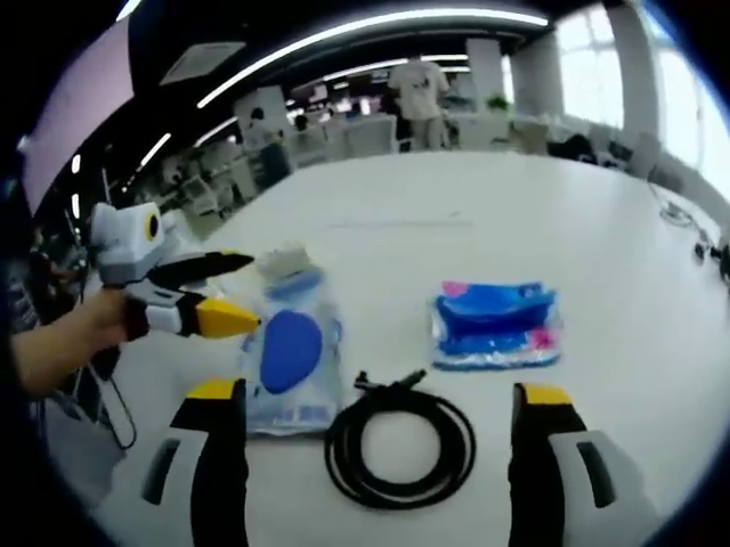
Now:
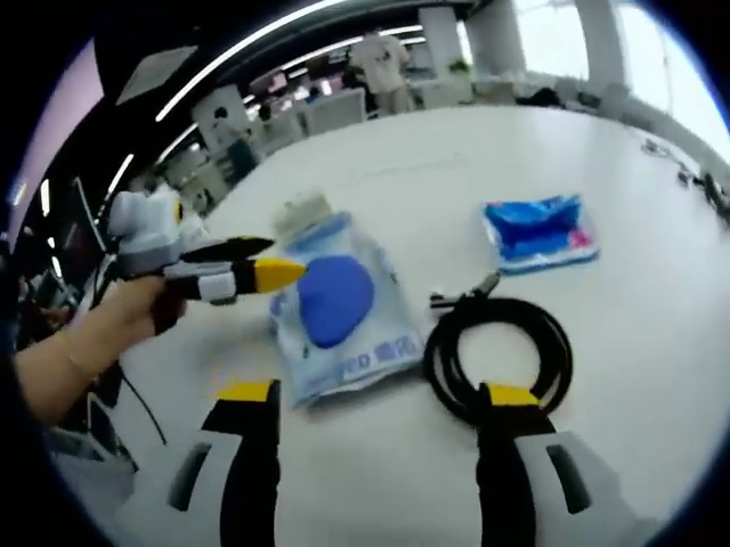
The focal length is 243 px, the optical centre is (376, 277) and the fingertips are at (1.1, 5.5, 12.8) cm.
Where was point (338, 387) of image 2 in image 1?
[266, 429]
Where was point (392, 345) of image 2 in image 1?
[313, 410]
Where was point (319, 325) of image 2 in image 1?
[269, 373]
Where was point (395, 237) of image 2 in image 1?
[360, 306]
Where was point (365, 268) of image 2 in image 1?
[320, 332]
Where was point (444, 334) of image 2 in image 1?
[353, 416]
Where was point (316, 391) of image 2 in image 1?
[253, 426]
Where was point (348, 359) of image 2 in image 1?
[280, 409]
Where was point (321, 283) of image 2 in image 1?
[281, 335]
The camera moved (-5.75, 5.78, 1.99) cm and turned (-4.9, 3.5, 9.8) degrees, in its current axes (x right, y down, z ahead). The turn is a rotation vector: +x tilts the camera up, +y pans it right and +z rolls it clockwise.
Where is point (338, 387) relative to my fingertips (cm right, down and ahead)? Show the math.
Match in image 1: (266, 429)
Lens distortion: too large to triangulate
Depth by eye ≈ 15.0 cm
Right of the camera ≈ -2.6 cm
Down from the camera ≈ 7.4 cm
From the fingertips = (right, down, depth) - fingertips = (-2.6, 7.4, 15.0) - (1.1, 5.5, 12.8) = (-3.7, 1.9, 2.2) cm
Between the fingers? no
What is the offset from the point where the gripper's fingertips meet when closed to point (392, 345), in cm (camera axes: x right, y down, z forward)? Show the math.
Match in image 1: (313, 410)
Lens distortion: too large to triangulate
Depth by eye ≈ 16.5 cm
Right of the camera ≈ 1.2 cm
Down from the camera ≈ 4.8 cm
From the fingertips = (right, down, depth) - fingertips = (1.2, 4.8, 16.5) - (1.1, 5.5, 12.8) = (0.1, -0.7, 3.7) cm
Between the fingers? no
